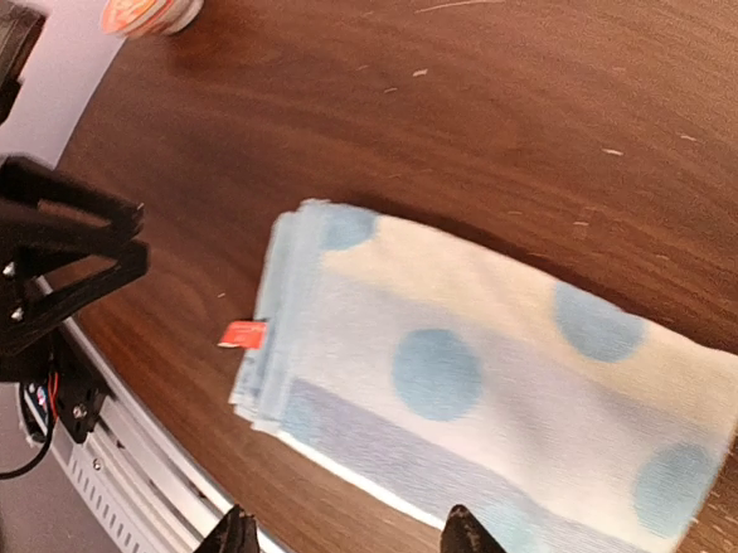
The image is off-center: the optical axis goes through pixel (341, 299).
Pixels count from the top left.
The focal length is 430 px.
Input: From the gripper's fingertips, what is the position of the small orange tag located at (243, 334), in centimetres? Axes: x forward, y left, z up.
Output: 14.6, 5.7, 3.5
